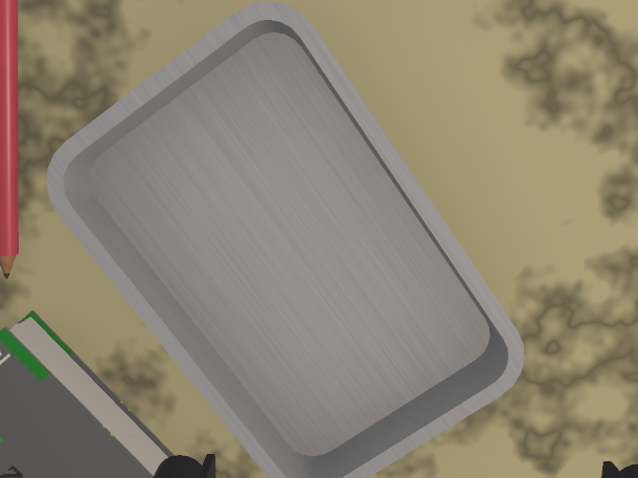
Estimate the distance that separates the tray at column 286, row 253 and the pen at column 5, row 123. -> 113 millimetres
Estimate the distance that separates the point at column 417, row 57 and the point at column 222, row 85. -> 73 millimetres
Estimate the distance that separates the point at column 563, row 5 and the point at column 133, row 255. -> 182 millimetres
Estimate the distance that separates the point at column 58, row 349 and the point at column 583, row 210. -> 214 millimetres
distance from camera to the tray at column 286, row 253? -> 208 millimetres
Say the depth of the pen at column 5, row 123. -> 194 millimetres
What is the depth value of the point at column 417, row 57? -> 197 millimetres
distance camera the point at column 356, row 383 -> 218 millimetres
